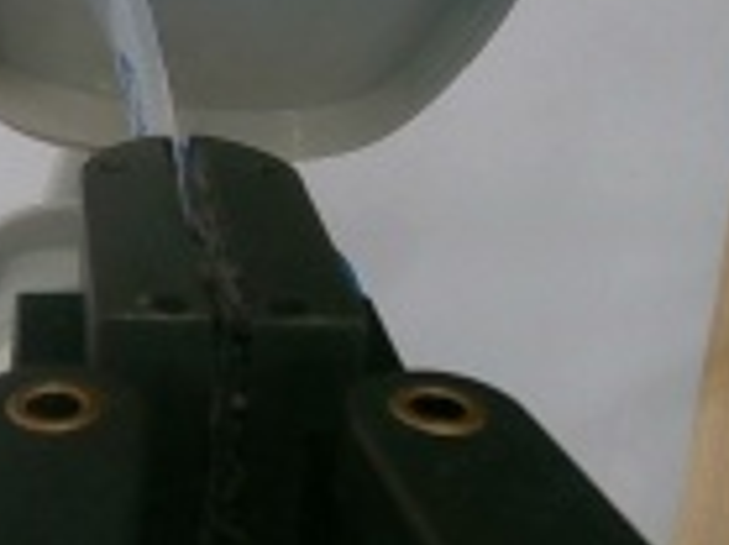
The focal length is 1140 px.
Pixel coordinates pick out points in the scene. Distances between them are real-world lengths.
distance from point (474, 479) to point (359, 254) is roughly 0.247 m
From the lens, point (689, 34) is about 0.401 m away.
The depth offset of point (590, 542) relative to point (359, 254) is -0.251 m.
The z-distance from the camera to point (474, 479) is 0.075 m.
